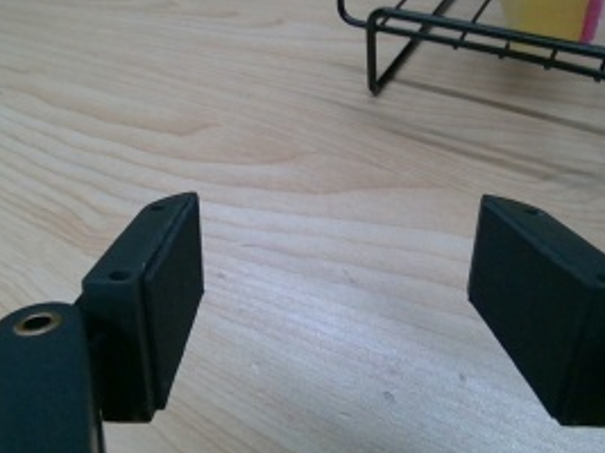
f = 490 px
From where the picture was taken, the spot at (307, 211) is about 19.4 centimeters away.
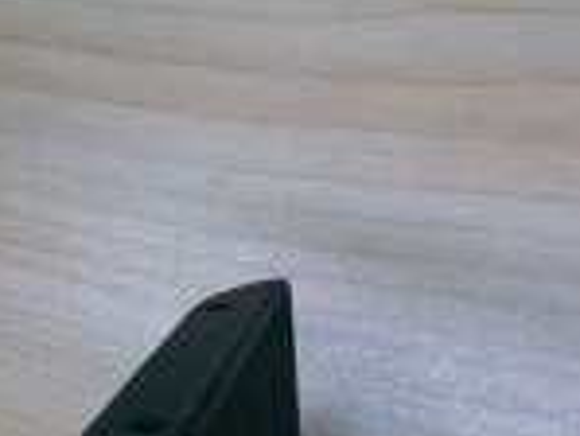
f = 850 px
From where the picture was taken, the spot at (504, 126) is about 13.0 centimeters away.
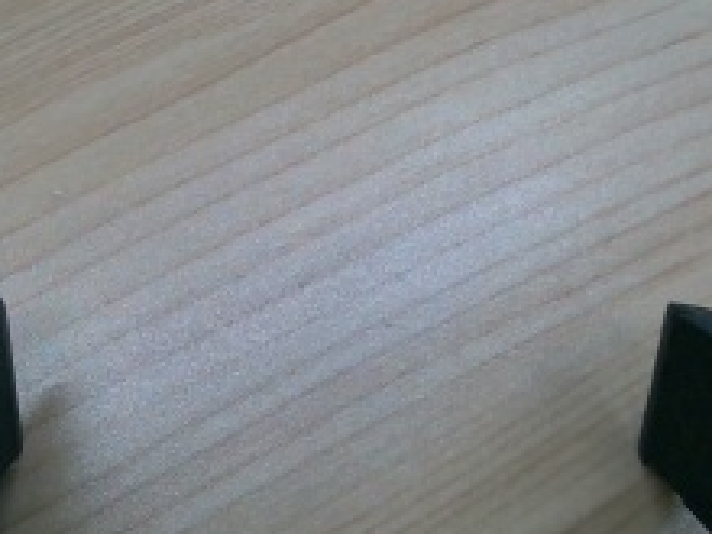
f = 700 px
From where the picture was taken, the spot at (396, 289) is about 11.5 centimeters away.
